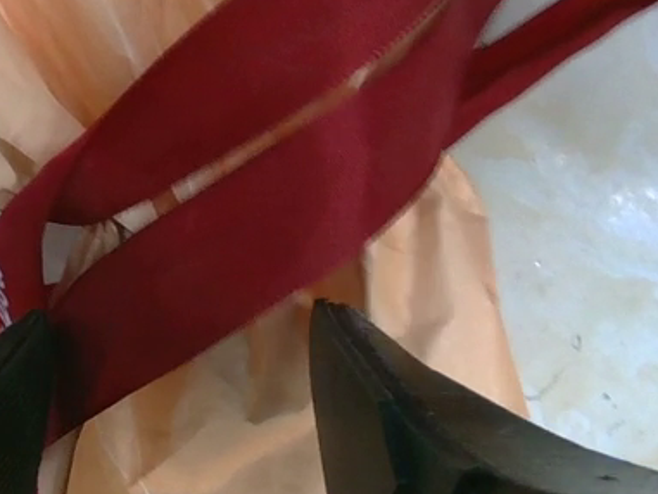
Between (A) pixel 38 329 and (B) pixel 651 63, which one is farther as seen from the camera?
(B) pixel 651 63

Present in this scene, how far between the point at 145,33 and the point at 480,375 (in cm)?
9.0

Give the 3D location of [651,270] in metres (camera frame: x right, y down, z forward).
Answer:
(0.080, 0.006, 0.207)

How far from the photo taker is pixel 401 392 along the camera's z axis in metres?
0.10

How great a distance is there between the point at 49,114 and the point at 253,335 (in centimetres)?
5.9

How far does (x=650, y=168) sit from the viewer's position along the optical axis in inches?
8.06

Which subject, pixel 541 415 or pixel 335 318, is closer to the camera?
pixel 335 318

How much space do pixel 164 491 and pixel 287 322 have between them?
0.04 metres

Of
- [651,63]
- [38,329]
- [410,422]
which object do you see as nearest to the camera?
[410,422]

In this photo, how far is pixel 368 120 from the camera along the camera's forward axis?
128mm

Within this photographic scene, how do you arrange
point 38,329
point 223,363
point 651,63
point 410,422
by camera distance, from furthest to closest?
point 651,63 > point 223,363 > point 38,329 > point 410,422

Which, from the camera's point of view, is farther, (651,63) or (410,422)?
(651,63)

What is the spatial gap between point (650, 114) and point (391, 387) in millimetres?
133

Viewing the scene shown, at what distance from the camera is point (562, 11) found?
0.598ft

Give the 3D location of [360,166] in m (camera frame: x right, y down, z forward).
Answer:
(0.005, -0.014, 0.129)

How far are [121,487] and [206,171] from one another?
67 mm

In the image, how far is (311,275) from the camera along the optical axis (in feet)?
0.43

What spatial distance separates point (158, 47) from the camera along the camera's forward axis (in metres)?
0.14

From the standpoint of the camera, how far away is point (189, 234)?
127 mm

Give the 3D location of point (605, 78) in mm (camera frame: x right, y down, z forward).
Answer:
(68, -43, 202)

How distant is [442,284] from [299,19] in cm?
5.9

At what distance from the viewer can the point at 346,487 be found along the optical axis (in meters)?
0.12

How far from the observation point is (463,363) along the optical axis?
5.90 inches
